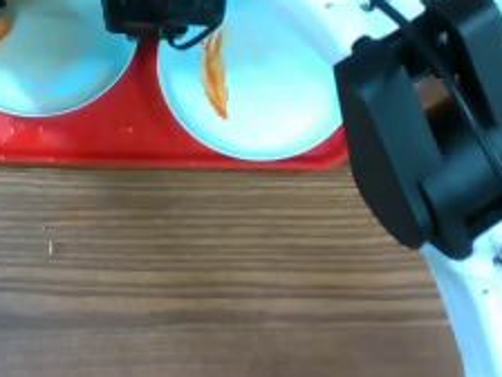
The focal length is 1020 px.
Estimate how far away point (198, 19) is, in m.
0.852
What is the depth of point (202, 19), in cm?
85.3
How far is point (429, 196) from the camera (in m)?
0.550
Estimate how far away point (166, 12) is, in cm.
83.6
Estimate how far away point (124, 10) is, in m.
0.836
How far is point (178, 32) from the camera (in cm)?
86.6
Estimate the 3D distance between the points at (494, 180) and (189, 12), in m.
0.346
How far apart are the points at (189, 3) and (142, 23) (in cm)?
4.5
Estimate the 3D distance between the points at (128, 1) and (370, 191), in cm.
31.6
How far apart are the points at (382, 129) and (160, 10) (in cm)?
33.7
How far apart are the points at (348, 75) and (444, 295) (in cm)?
19.4
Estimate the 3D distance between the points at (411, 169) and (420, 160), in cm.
0.7
